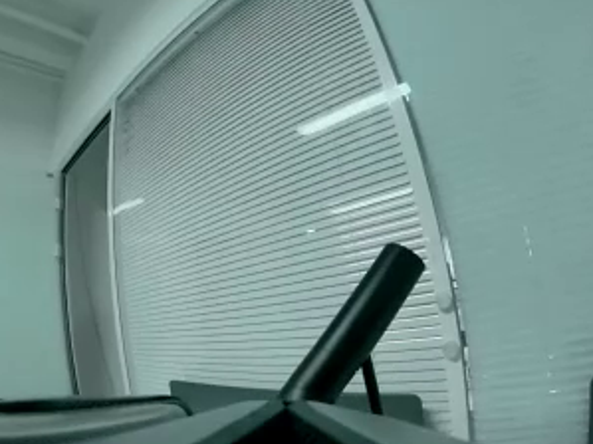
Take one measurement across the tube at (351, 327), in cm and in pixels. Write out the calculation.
Actual span: about 4.3 cm
Opposite edges: (335, 316), (375, 345)
Apparent span = sqrt((375 - 335)^2 + (345 - 316)^2) = 49 px
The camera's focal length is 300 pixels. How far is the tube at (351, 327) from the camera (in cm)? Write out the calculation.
Depth = focal length * actual span / apparent span = 300 * 4.3 / 49 = 26.3 cm
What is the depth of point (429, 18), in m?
0.542
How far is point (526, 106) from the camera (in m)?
0.452
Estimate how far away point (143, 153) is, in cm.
112.6
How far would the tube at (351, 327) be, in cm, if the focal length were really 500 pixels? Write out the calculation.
Depth = focal length * actual span / apparent span = 500 * 4.3 / 49 = 43.9 cm
